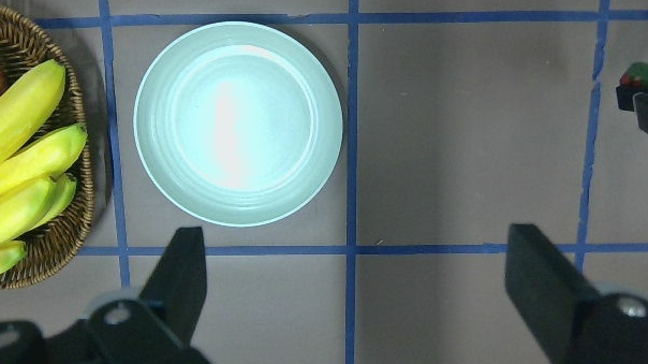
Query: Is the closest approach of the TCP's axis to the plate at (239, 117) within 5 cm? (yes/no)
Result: no
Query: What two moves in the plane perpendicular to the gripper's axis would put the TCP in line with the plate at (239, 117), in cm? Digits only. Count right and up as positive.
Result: [-9.7, -3.3]
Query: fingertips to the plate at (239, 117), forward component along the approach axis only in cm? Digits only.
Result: 33.3
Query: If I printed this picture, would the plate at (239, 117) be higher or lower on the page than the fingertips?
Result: higher
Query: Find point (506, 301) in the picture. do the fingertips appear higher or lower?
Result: higher
